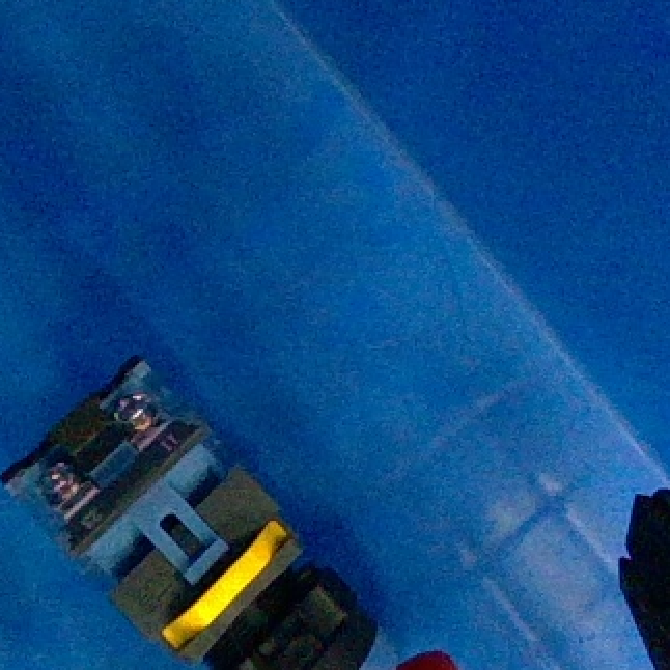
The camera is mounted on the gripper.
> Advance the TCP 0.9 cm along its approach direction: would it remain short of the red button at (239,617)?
Yes.
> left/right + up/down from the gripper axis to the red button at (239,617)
Left: 0.4 cm, then down: 4.4 cm.
